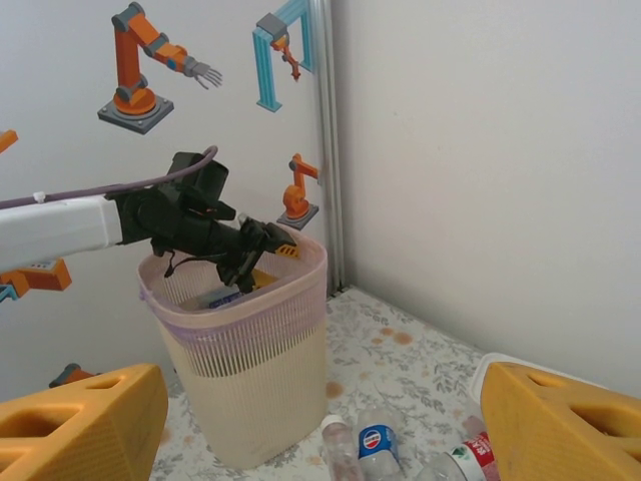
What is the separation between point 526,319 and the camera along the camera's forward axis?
73.8 centimetres

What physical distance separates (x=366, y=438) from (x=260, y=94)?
65.9 cm

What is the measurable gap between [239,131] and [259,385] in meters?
0.504

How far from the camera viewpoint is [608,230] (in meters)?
0.588

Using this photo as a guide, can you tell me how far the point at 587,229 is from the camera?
0.610 meters

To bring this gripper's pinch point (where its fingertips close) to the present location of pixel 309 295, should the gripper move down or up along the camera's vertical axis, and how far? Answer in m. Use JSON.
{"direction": "down", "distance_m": 0.040}

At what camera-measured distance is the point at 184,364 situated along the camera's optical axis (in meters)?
0.508

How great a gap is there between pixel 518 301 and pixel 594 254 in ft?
0.549

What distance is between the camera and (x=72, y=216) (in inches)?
15.11

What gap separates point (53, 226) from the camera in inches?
14.71

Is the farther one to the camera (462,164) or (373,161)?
(373,161)

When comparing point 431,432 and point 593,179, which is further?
point 431,432

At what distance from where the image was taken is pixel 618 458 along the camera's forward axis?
0.182 ft

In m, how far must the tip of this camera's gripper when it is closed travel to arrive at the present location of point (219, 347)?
0.411

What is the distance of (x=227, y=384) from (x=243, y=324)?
0.320ft

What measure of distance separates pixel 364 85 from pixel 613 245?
57.2cm

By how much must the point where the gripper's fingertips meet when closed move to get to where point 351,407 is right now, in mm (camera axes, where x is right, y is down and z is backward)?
(51, 258, -592)

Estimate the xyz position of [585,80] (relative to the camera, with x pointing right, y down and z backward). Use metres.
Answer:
(0.374, -0.225, -0.553)

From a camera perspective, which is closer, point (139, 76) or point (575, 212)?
point (575, 212)

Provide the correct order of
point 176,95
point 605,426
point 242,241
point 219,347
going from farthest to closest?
point 176,95
point 242,241
point 219,347
point 605,426

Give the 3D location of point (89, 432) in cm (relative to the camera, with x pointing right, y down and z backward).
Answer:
(-3.9, 3.2, -6.5)

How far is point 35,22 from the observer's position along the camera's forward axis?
55.4 centimetres

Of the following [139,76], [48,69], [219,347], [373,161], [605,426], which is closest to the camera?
[605,426]

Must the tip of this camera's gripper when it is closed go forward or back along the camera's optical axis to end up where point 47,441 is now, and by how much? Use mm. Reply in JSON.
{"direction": "back", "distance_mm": 33}

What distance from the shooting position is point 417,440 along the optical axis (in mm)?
616

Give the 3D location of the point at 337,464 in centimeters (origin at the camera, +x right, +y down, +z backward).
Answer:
(2.2, 31.3, -54.6)

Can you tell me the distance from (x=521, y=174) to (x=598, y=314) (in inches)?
10.14
